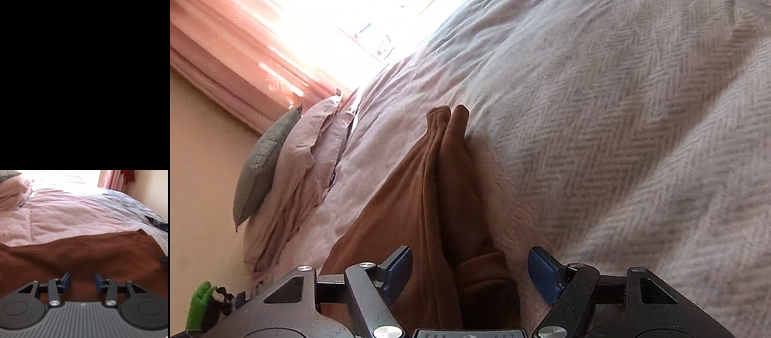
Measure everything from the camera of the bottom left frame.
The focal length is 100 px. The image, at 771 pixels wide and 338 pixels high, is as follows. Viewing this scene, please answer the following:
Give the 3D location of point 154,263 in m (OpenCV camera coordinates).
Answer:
(0.175, 0.023, 0.199)

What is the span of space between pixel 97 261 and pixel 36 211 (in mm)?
346

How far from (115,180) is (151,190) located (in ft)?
2.408

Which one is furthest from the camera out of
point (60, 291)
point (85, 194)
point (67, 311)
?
point (85, 194)

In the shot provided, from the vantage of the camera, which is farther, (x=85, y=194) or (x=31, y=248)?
(x=85, y=194)

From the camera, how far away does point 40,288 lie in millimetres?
90

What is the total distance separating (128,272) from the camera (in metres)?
0.177

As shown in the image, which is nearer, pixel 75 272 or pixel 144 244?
pixel 75 272

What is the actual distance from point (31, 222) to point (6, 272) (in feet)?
0.757

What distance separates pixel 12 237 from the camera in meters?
0.235

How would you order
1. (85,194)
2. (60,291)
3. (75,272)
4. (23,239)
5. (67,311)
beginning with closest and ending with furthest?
1. (67,311)
2. (60,291)
3. (75,272)
4. (23,239)
5. (85,194)

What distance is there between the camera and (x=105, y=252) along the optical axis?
0.654 feet

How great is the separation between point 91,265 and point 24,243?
0.627 feet

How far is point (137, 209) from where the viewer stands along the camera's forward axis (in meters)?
0.654

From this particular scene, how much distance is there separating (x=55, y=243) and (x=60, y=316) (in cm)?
17.0

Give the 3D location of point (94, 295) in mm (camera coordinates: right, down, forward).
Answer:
(16, 65, 144)

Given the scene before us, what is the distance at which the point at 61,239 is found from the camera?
0.684 ft

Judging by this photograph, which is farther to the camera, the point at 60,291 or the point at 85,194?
the point at 85,194

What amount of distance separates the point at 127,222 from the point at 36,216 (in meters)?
0.394

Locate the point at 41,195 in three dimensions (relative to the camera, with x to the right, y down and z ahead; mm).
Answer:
(-307, -428, 570)

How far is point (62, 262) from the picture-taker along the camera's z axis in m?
0.172

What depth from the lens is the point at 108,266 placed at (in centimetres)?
18.0

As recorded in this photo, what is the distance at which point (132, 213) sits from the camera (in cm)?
54.5
